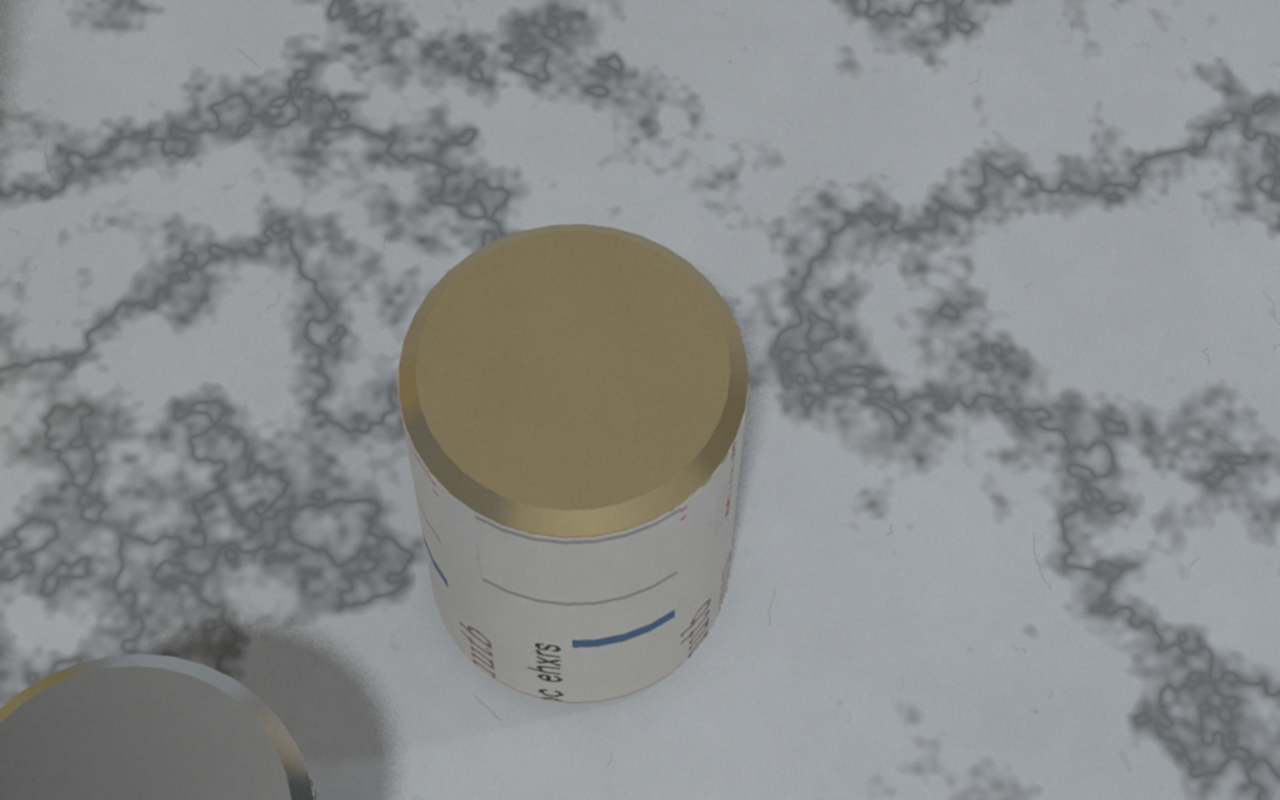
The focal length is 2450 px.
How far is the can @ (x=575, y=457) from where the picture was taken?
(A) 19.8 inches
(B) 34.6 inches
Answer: A
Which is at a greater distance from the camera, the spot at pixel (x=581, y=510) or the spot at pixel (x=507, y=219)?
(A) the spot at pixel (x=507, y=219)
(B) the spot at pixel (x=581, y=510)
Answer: A
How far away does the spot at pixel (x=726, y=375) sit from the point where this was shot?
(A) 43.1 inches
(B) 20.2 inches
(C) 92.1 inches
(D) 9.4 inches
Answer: B
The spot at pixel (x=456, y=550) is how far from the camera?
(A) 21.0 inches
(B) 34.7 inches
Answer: A
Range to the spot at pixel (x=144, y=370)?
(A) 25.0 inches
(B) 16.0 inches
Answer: A
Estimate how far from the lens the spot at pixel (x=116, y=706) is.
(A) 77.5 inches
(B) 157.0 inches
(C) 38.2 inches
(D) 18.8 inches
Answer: D
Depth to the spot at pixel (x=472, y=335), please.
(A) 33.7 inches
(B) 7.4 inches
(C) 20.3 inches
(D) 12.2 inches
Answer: C
